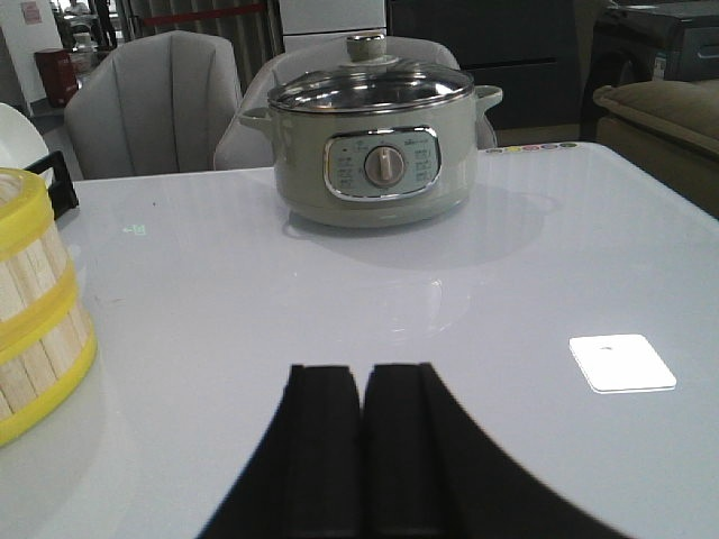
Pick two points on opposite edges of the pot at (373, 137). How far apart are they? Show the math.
Physical size ≈ 25.9 cm
Opposite edges: (269, 91), (472, 185)
Size in pixels = √((472 - 269)² + (185 - 91)²) = 224 px
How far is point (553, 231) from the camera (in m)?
0.591
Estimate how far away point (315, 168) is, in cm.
57.7
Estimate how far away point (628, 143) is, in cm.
151.5
